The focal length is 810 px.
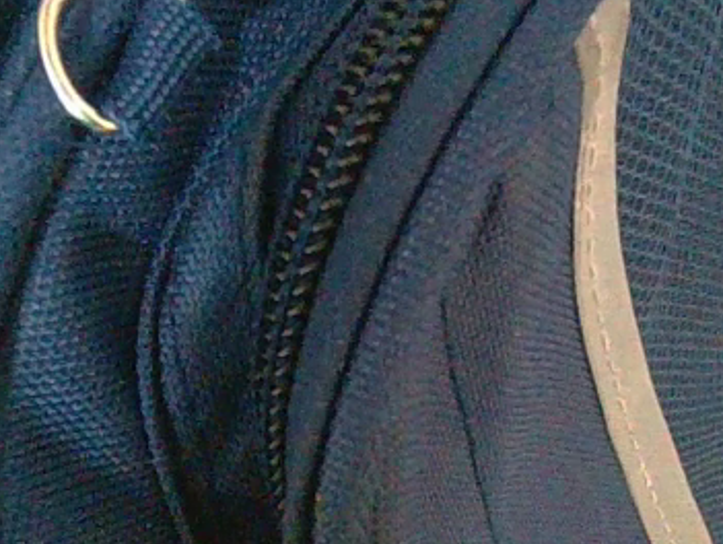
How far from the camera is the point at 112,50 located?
69 millimetres

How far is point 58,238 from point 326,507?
0.032 metres

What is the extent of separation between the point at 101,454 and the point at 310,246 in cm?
2.7

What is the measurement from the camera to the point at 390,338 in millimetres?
65

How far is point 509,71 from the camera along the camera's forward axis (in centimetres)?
6.7

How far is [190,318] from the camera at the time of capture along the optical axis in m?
0.071

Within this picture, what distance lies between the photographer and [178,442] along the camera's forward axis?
0.074 meters

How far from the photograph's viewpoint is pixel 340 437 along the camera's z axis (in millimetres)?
65

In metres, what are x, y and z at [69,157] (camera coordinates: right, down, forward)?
(-0.024, -0.009, 0.068)

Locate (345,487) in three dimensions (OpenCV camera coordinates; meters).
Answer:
(-0.001, 0.018, 0.066)

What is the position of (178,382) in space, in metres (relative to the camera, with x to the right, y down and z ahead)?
(-0.016, 0.010, 0.072)

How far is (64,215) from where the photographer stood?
0.223 ft

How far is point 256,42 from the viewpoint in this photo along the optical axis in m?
0.073

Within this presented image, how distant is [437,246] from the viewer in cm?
6.5
